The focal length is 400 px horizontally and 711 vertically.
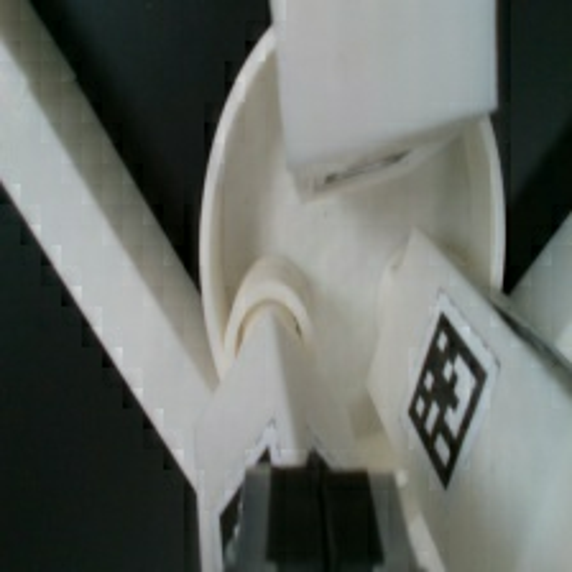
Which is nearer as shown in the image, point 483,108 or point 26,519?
point 483,108

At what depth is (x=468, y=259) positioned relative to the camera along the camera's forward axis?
6.27 inches

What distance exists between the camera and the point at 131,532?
7.61 inches

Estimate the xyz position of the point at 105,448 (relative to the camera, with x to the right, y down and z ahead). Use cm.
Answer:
(-8.4, 4.3, 18.5)

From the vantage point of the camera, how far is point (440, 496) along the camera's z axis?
0.362 ft

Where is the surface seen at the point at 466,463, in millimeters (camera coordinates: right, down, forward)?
(46, 27, 106)

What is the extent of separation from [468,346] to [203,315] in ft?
0.334

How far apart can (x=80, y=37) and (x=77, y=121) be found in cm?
2.2

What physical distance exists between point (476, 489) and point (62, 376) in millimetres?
166

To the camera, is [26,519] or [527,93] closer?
[527,93]

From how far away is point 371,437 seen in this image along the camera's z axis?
167mm

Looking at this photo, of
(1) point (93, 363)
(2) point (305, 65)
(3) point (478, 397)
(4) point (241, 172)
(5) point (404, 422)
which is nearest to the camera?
(2) point (305, 65)

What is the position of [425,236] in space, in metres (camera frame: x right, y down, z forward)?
(0.046, -0.009, 0.137)

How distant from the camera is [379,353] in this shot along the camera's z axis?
14.8 cm

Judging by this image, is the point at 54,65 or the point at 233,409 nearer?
the point at 233,409

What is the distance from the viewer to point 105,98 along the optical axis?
15.8 cm

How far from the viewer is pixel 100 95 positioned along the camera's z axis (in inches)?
6.22

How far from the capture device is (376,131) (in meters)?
0.073

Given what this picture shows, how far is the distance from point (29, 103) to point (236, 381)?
0.090 m

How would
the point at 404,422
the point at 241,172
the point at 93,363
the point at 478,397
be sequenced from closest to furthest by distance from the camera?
1. the point at 478,397
2. the point at 404,422
3. the point at 241,172
4. the point at 93,363

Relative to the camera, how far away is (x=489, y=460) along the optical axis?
0.100m

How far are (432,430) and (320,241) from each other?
61mm

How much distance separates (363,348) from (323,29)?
0.107 metres
